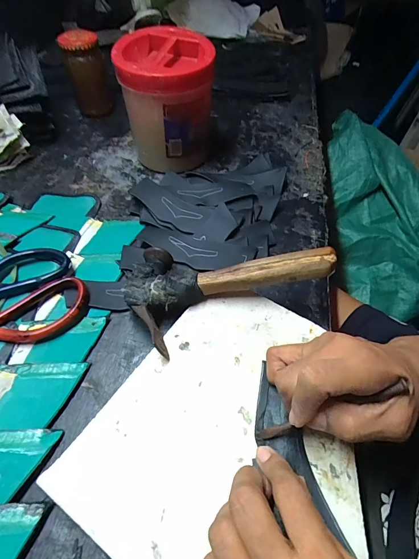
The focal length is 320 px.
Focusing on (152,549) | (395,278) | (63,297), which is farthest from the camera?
(395,278)

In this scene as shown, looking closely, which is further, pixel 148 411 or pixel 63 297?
pixel 63 297

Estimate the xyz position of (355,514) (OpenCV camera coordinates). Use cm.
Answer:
(9.4, 15.1, 20.7)

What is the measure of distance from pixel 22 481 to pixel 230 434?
15.0 cm

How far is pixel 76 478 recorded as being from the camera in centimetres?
21.8

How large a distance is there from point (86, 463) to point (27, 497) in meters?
0.046

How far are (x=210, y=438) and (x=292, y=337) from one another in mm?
108

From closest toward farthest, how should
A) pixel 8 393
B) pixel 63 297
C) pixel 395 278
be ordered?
pixel 8 393
pixel 63 297
pixel 395 278

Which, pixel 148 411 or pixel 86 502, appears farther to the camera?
pixel 148 411

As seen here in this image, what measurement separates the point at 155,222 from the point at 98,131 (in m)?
0.255

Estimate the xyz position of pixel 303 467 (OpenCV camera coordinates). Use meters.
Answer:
(0.064, 0.129, 0.220)

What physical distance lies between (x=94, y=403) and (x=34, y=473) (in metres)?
0.060

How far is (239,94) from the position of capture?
59.3cm

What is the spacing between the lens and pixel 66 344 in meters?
0.292

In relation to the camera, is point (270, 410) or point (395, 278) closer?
point (270, 410)

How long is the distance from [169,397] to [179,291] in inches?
3.51

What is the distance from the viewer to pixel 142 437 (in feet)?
0.771

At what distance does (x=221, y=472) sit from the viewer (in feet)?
0.730

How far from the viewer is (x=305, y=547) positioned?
154 mm

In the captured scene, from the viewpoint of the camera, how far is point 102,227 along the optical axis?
391 millimetres

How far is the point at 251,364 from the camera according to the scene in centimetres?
26.7

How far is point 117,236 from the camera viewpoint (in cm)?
37.9

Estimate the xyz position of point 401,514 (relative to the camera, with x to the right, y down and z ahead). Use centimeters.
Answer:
(14.5, 17.7, 24.3)
